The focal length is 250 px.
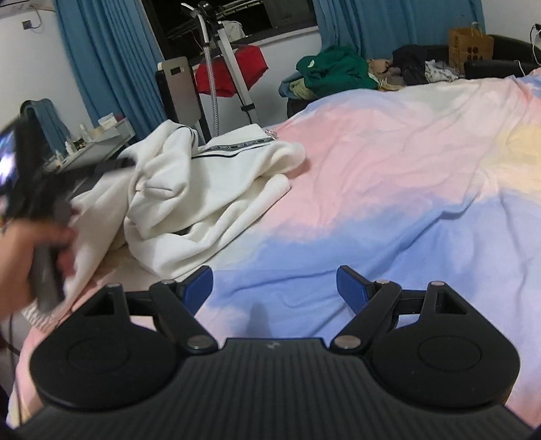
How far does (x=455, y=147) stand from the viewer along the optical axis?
1.121 ft

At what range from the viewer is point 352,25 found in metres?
1.249

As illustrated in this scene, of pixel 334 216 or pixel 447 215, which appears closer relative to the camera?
pixel 447 215

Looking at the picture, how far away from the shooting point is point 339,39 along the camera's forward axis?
4.352 ft

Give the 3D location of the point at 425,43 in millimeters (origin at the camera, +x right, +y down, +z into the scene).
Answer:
(1045, -1189, 1231)

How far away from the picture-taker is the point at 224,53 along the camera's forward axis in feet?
3.375

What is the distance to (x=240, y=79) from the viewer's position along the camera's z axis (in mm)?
1091

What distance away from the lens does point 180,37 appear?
178.0cm

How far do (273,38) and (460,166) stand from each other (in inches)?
64.32

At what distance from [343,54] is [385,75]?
0.899 feet

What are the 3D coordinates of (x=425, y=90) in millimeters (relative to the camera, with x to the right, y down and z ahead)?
(378, -312, 505)

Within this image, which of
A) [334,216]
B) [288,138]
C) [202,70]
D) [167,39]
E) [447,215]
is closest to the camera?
[447,215]

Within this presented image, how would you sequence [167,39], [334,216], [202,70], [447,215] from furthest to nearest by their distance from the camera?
[167,39]
[202,70]
[334,216]
[447,215]

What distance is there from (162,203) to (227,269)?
0.440 feet

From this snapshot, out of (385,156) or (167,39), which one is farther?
(167,39)

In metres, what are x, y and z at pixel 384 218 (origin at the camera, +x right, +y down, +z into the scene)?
(0.129, 0.006, 0.282)

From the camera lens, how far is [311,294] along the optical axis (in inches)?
10.08

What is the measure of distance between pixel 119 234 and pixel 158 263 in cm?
11.7

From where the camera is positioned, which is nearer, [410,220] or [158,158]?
[410,220]

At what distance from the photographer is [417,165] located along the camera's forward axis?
13.21 inches

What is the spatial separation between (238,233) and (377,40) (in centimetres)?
167.6

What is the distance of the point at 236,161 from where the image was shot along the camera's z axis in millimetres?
426

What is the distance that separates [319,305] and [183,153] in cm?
29.6
